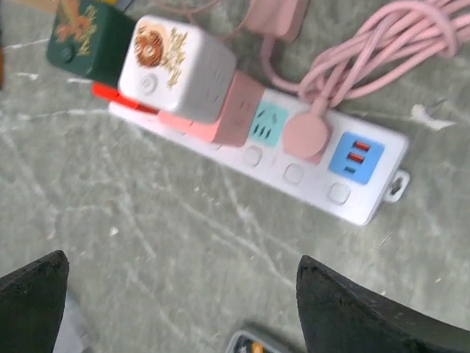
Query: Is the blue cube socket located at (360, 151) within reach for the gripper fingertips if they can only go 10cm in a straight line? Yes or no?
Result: No.
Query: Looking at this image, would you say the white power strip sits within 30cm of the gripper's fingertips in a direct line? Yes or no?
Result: Yes.
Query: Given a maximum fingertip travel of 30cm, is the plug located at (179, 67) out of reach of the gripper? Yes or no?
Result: No.
